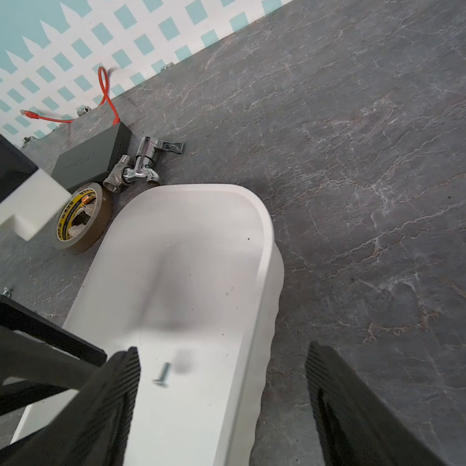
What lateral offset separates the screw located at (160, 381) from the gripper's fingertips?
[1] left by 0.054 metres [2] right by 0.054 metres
[1]
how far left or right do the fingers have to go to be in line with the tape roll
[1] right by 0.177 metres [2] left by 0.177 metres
[2]
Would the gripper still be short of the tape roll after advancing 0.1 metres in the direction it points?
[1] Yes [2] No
[1]
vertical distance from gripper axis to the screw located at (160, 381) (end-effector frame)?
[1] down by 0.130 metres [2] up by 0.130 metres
[1]
